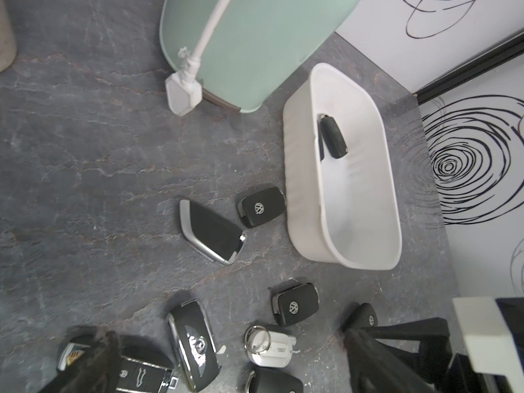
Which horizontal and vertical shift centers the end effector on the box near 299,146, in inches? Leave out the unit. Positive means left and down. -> [-3.3, -0.7]
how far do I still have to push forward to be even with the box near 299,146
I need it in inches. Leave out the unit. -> 9.1
